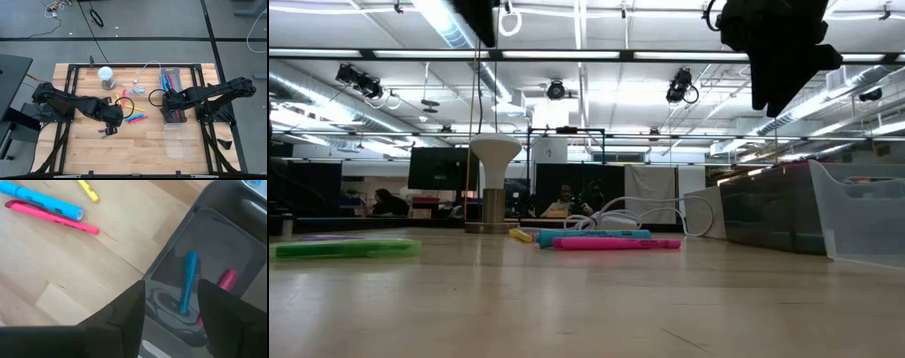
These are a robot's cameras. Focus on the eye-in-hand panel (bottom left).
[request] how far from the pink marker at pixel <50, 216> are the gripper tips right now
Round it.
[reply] Around 23 centimetres.
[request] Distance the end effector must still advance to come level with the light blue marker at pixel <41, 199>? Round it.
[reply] Around 17 centimetres.
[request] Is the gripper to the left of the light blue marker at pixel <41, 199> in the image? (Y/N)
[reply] N.
